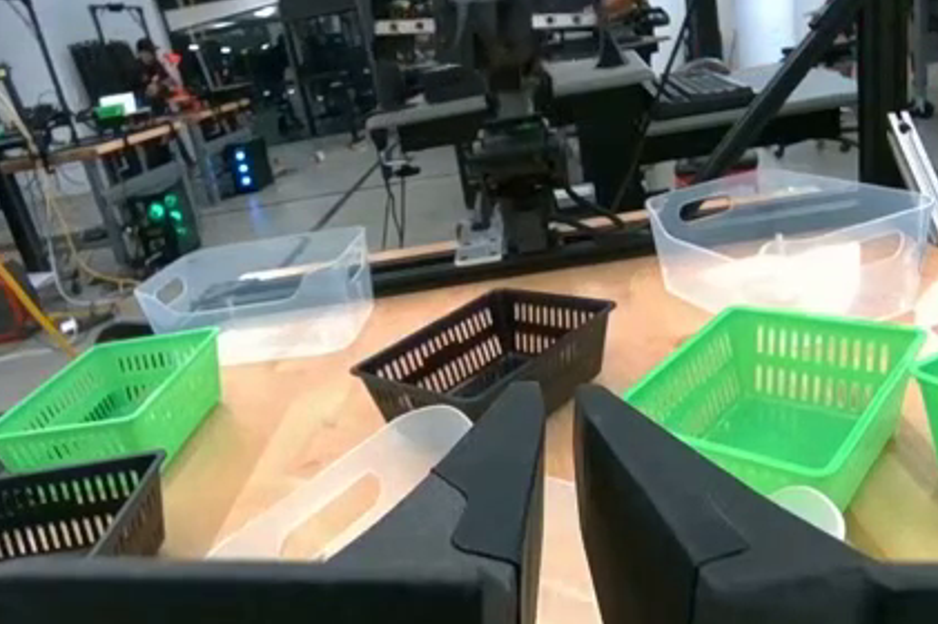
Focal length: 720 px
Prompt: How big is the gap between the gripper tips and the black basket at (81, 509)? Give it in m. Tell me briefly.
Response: 0.395 m in a straight line.

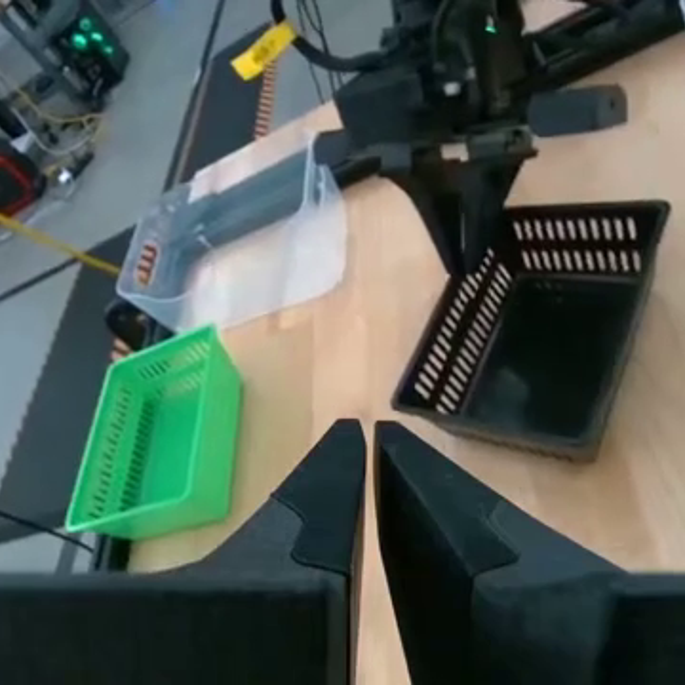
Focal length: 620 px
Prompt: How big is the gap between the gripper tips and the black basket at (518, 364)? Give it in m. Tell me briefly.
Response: 0.298 m in a straight line.

